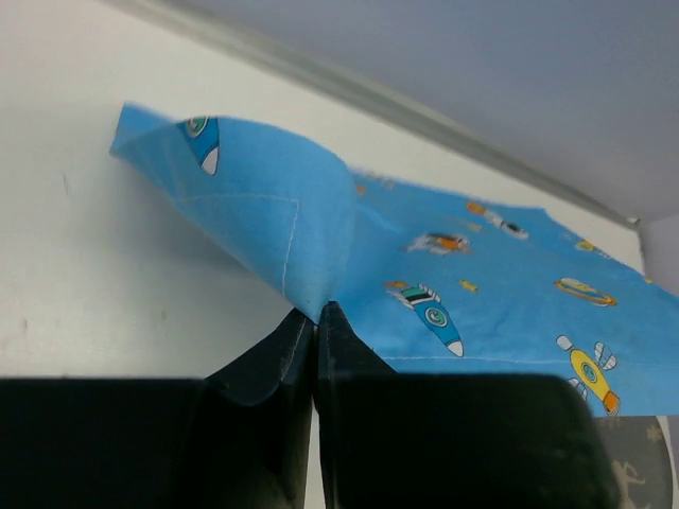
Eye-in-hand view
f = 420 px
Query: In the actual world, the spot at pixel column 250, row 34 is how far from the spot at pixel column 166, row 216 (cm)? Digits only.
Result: 23.7
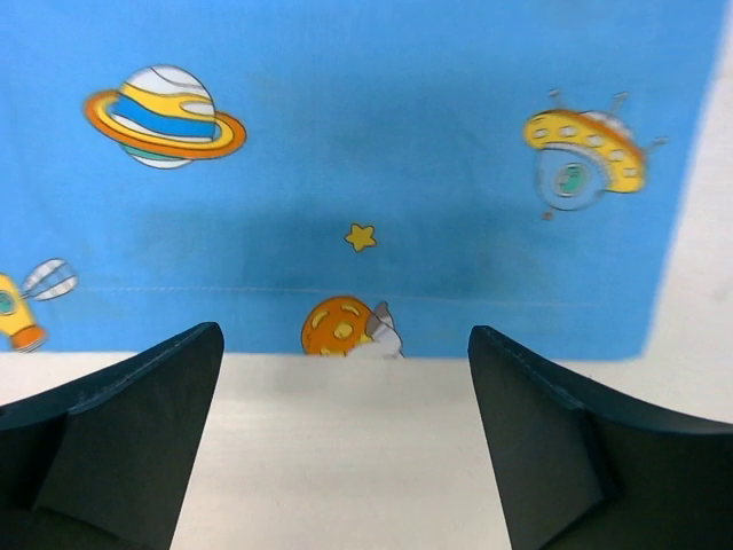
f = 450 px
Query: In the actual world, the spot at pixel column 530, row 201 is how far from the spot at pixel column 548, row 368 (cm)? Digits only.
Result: 10.4
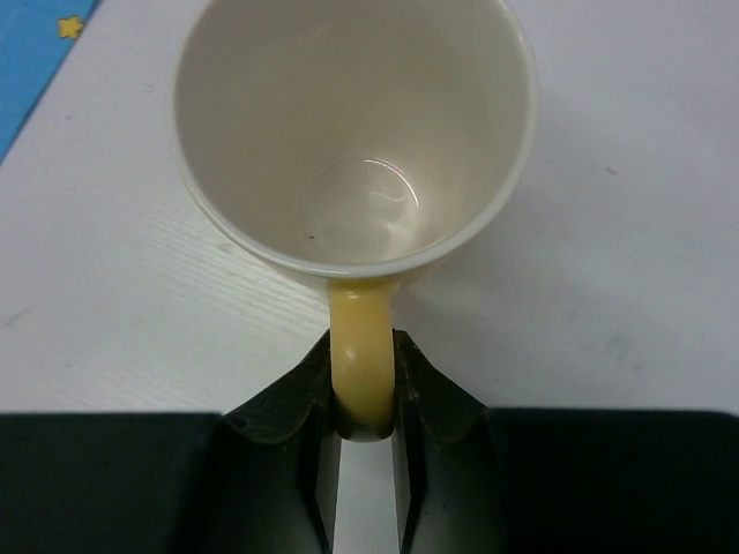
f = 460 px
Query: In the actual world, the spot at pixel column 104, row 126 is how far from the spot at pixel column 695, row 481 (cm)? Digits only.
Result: 23.9
